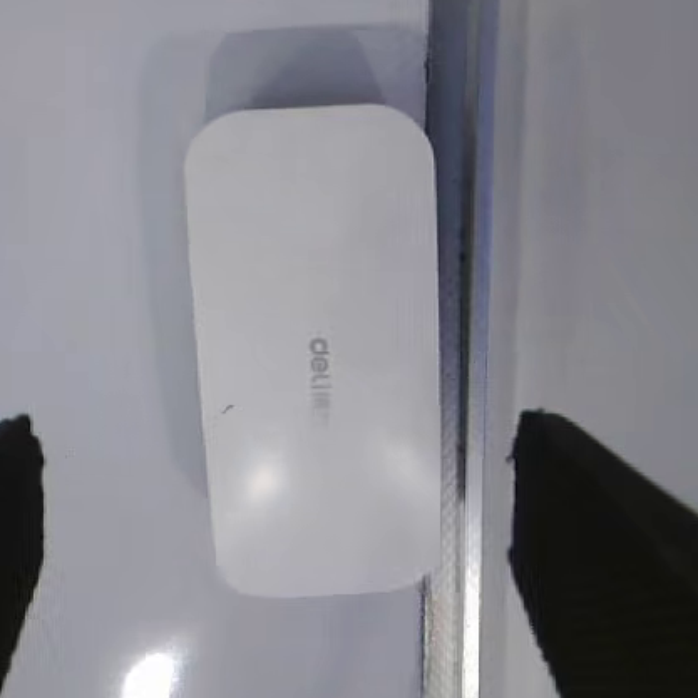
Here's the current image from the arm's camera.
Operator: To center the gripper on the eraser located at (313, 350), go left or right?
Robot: Right, I think.
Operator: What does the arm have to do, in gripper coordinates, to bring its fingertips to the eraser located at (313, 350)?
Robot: Go 12 mm to the right, 31 mm down and 94 mm forward.
